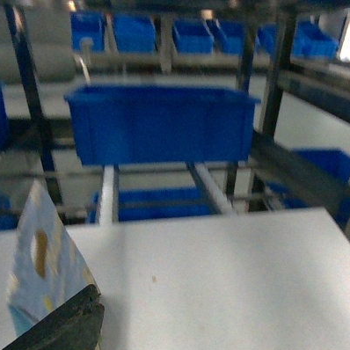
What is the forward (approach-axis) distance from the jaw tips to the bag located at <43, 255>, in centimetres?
about 12.7 centimetres
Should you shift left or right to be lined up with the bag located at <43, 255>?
left
